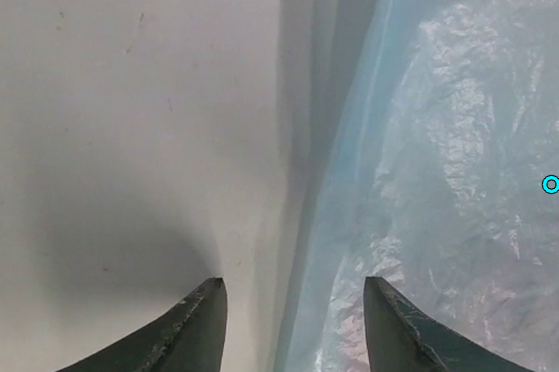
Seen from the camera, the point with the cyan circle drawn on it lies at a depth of 19.9 centimetres.
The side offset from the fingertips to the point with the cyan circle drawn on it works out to 10.6 centimetres right.
